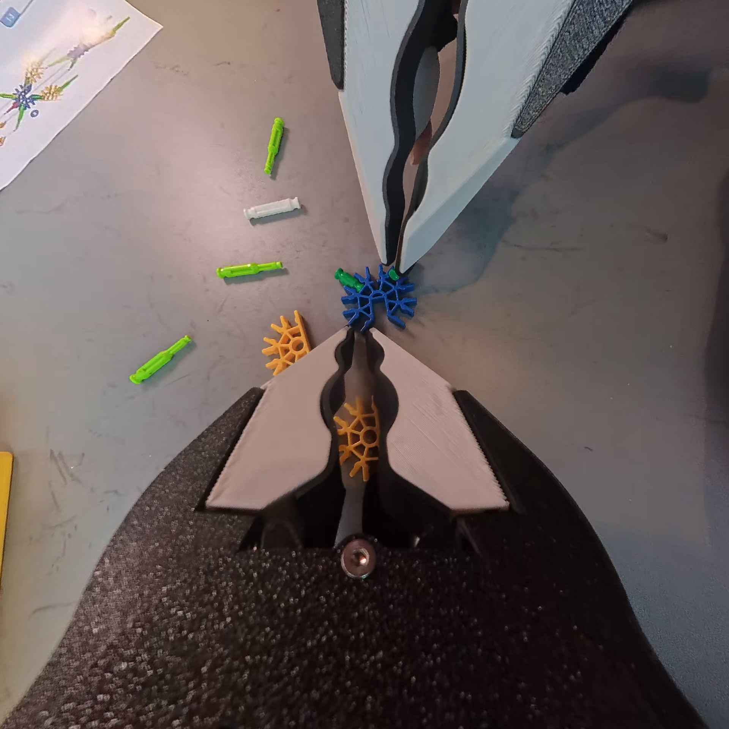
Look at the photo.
distance camera the spot at (56,159)
~21.7 cm

Find the depth of the spot at (503,391).
~14.0 cm

The spot at (481,13) or the spot at (120,688): which one is farther away from the camera?
the spot at (481,13)

Quick one: depth of the spot at (141,46)?
~23.1 cm

Depth estimate for the spot at (312,216), please.
~17.6 cm

Distance, the spot at (503,391) to the spot at (141,46)?
~35.6 cm

what's the real distance the spot at (481,13) to the spot at (120,688)
~15.1 cm

Between the spot at (56,159) and the spot at (312,216), what's the distance?
~20.3 cm

